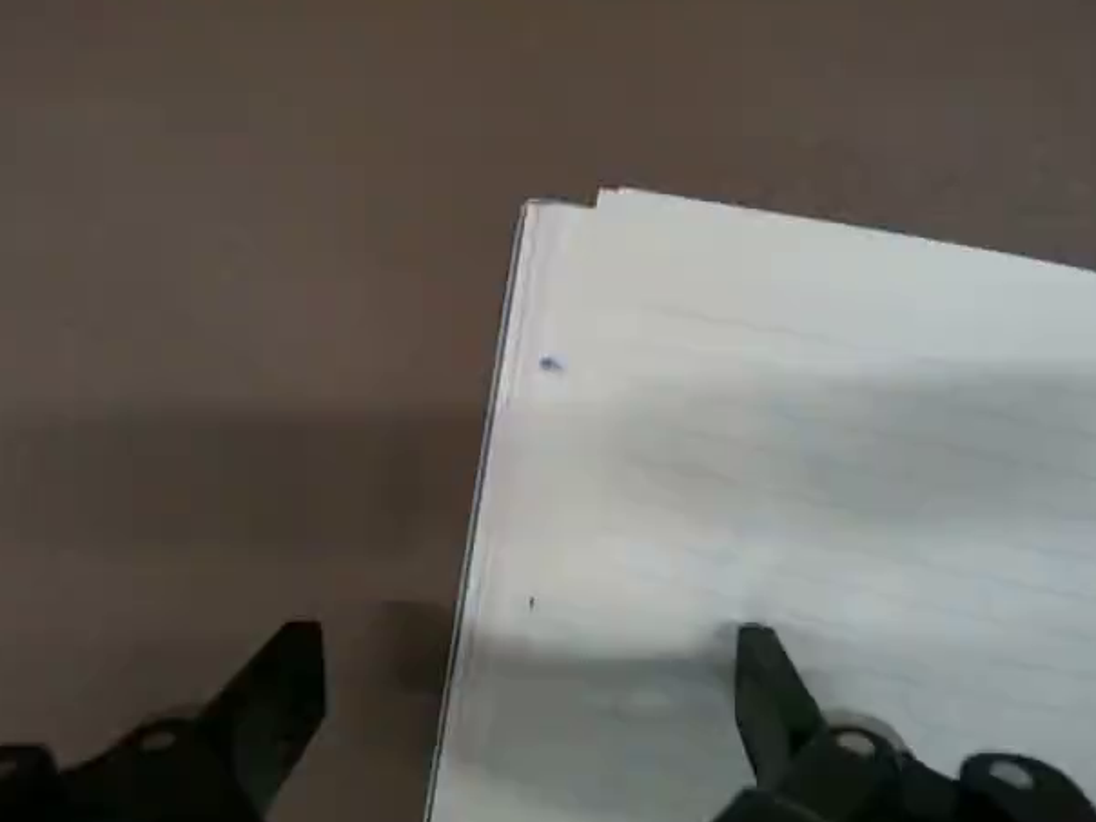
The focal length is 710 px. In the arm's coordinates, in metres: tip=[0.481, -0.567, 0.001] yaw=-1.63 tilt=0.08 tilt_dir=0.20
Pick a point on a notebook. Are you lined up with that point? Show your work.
Notebook: pixel (861, 441)
Spot straight below the gripper: (534, 634)
Offset right in the picture ≈ 0.069 m
Offset up in the picture ≈ 0.043 m
Picture right, in the arm's axes = (cos(yaw), sin(yaw)) = (cos(-1.63), sin(-1.63)) = (-0.059, -0.998)
Picture up, in the arm's axes = (-sin(yaw), cos(yaw)) = (0.998, -0.059)
Move = offset right × picture right + offset up × picture up = 0.069 × (-0.059, -0.998) + 0.043 × (0.998, -0.059) = (0.039, -0.071) m
Target = tip + move = (0.481, -0.567) + (0.039, -0.071) = (0.520, -0.638) m
Distance to move = √(0.039² + (-0.071)²) = 0.081 m
Lined up (within 0.02 m)? 0.081 ≥ 0.02, so no
